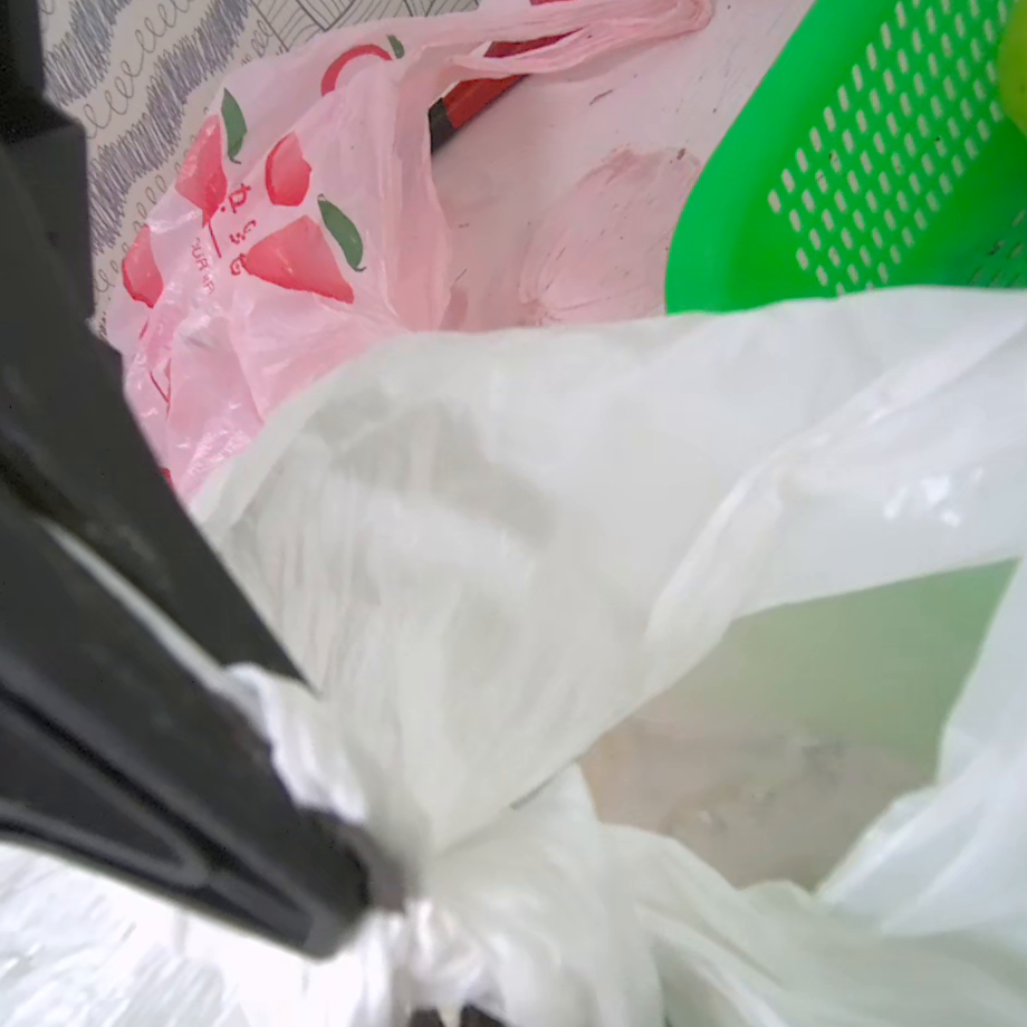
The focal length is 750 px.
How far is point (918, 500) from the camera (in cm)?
8.8
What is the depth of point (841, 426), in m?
0.093
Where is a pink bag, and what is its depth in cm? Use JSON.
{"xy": [286, 259], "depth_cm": 33.5}
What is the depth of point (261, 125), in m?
0.397
